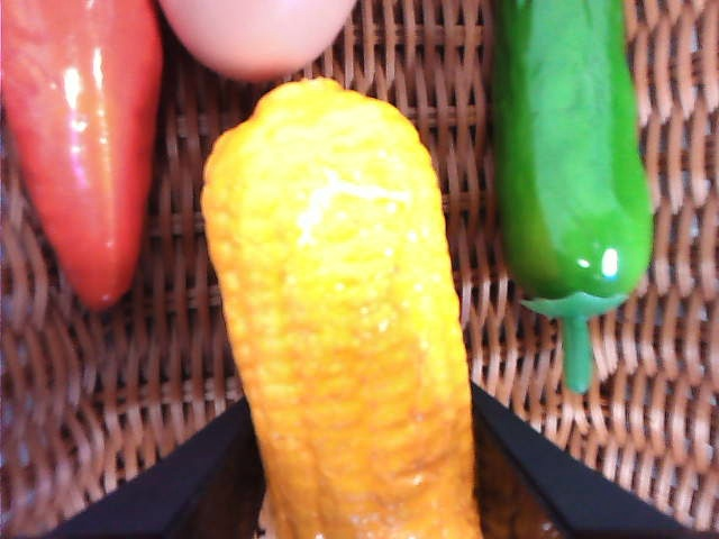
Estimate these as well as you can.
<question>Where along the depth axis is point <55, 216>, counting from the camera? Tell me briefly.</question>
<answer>I'd estimate 11.1 centimeters.</answer>
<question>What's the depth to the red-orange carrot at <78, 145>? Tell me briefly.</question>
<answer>It's 10.5 centimeters away.</answer>
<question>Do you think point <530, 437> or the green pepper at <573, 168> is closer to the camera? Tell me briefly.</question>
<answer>Point <530, 437>, it seems.</answer>
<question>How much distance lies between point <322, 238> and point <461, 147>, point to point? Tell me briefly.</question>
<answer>It's about 7.8 centimeters.</answer>
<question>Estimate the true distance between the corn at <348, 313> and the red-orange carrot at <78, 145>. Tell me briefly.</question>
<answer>Approximately 7.0 centimeters.</answer>
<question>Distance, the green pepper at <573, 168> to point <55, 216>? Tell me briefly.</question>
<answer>The distance is about 11.3 centimeters.</answer>
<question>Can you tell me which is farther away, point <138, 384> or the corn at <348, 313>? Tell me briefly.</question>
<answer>Point <138, 384> is the more distant one.</answer>
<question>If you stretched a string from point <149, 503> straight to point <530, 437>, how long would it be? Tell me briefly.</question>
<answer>Approximately 6.2 centimeters.</answer>
